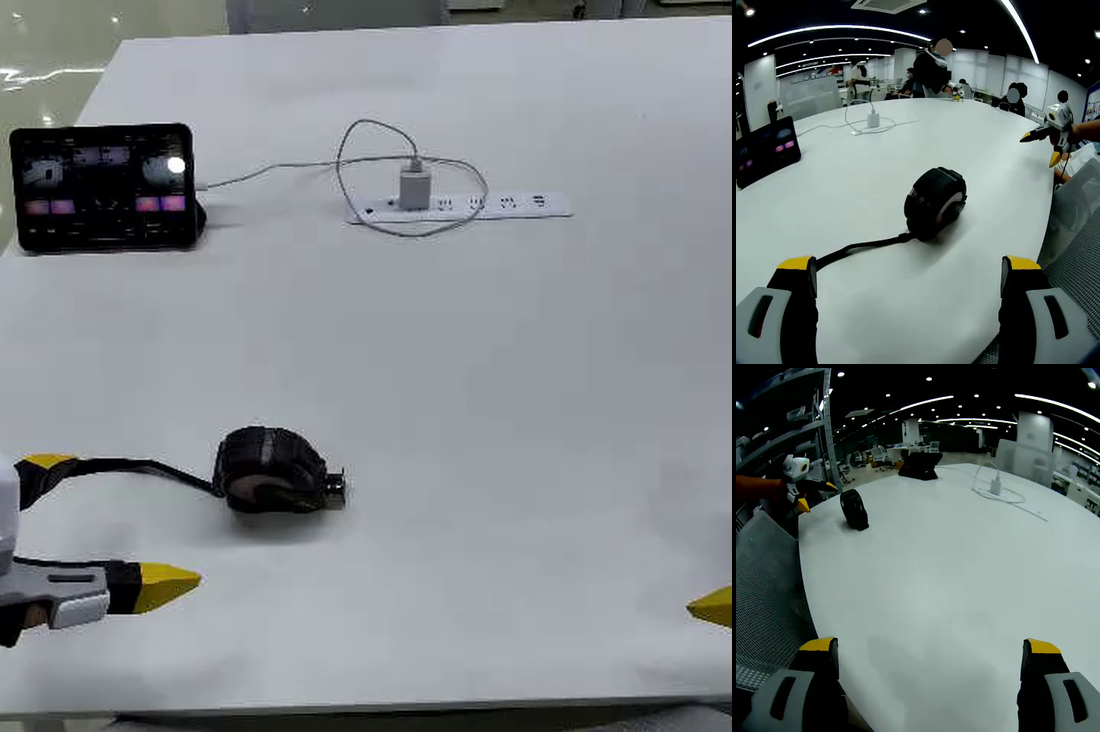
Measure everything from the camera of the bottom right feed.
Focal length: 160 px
farther from camera: point [1011, 519] or point [1031, 585]? -> point [1011, 519]
From point [1021, 541], how far is point [944, 442], in centimetres? -> 551.5
What is the true 3D distance from point [1031, 585] to point [1011, 519], in centimetres? -> 20.6
For this image, determine the depth of point [1021, 541]. Give it in centimetres. -> 28.0
